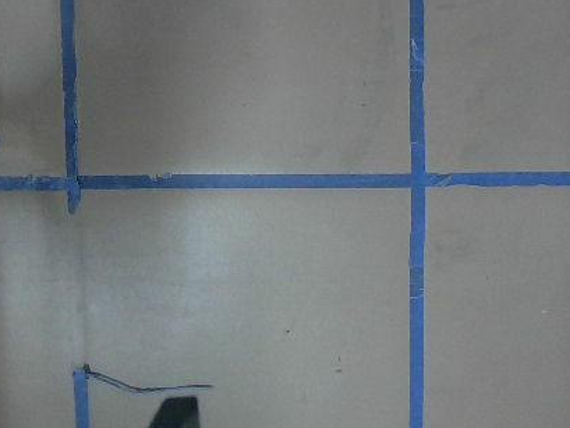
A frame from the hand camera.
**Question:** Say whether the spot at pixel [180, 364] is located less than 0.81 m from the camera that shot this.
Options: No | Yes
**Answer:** Yes

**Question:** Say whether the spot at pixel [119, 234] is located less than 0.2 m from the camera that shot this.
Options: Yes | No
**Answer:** No

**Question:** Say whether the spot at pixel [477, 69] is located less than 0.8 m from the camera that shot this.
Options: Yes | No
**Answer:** Yes

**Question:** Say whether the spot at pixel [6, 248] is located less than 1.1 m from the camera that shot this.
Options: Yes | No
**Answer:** Yes

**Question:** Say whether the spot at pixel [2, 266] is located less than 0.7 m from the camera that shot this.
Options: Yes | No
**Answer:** Yes

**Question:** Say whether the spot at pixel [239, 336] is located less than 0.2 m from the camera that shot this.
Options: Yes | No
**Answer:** No

